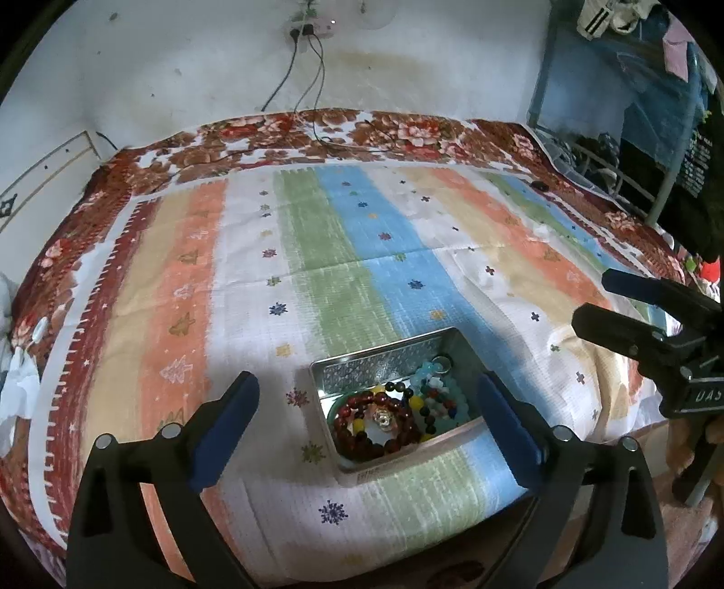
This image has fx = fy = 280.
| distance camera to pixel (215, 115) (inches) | 31.3 |
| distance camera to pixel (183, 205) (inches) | 19.5 |
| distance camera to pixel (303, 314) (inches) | 12.9 |
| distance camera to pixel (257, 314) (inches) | 12.5 |
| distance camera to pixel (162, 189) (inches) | 21.8 |
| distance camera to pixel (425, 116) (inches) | 37.6 |
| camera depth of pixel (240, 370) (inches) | 10.3 |
